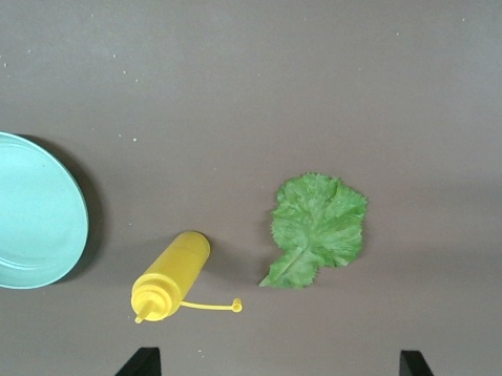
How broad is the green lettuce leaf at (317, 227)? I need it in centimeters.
Somewhere near 11.3 cm.

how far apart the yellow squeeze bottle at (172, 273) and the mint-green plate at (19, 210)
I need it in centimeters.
Roughly 26.4 cm in a straight line.

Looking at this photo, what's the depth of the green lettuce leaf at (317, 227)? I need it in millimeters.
497 mm.

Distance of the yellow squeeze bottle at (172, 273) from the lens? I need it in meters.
The camera is 0.400 m from the yellow squeeze bottle at (172, 273).

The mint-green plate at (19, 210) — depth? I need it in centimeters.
50.9 cm, roughly.

